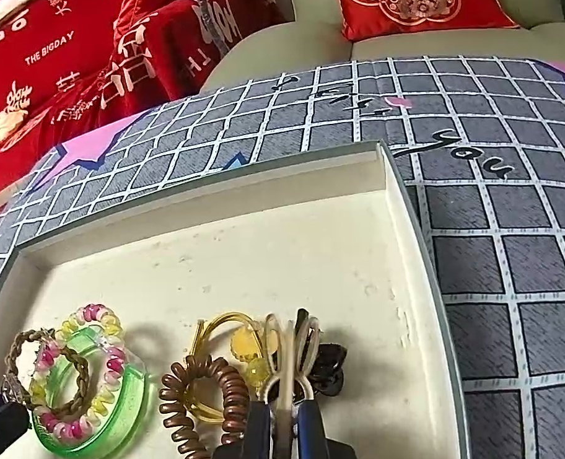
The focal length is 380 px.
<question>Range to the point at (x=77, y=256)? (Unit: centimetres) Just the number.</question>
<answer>26.4</answer>
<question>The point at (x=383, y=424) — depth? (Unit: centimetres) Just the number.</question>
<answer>13.0</answer>
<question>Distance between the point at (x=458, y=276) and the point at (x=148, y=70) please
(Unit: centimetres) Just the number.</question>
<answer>81.5</answer>
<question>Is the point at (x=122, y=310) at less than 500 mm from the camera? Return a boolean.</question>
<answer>True</answer>
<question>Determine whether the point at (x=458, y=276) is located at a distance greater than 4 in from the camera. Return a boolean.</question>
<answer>True</answer>
